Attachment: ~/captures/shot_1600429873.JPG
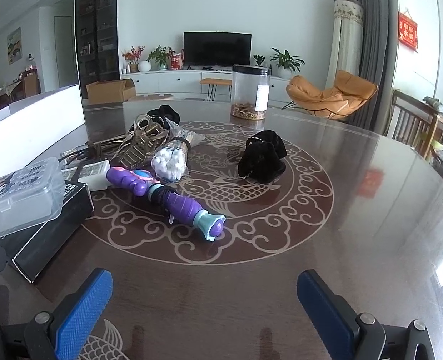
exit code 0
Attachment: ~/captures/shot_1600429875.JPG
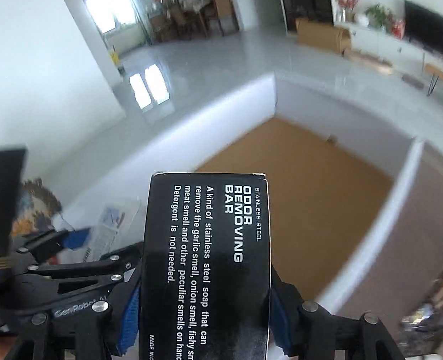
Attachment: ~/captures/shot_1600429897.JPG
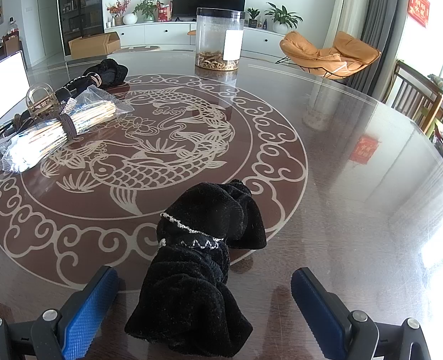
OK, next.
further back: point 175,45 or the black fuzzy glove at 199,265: point 175,45
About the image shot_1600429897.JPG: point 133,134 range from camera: 205 mm
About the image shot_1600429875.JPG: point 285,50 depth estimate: 2593 mm
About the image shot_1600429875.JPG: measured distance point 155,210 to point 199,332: 61 mm
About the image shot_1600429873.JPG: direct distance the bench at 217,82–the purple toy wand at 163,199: 2690 mm
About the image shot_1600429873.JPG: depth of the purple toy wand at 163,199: 186 mm
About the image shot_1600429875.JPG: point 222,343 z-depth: 77 mm
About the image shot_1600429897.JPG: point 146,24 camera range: 2347 mm
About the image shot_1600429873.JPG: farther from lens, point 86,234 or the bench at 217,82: the bench at 217,82
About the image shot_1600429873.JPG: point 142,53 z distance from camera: 2963 mm
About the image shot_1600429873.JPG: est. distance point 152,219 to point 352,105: 2118 mm
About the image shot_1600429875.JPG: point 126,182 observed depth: 296 mm
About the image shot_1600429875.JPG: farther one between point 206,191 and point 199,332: point 206,191
